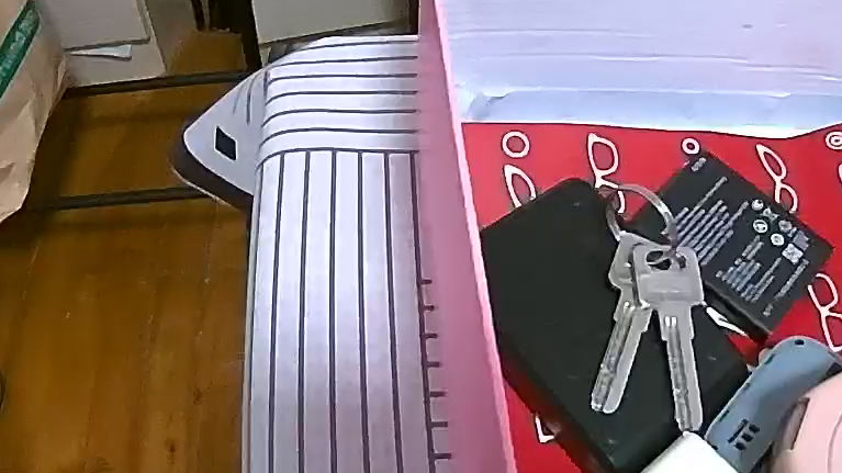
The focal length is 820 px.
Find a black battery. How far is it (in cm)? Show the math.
Location: (753, 248)
Edge pixels: (668, 182), (798, 298)
Apparent span = sqrt((798 - 668)^2 + (298 - 182)^2) = 174 px
Physical span: about 6.4 cm
Distance from the camera = focal length * physical span / apparent span = 820 * 6.4 / 174 = 30.2 cm
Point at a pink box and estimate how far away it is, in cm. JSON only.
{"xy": [558, 6], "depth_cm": 27.5}
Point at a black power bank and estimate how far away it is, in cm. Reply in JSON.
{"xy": [546, 254], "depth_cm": 26.4}
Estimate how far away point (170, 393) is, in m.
0.971
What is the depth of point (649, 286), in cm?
25.9
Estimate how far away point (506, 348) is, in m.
0.252
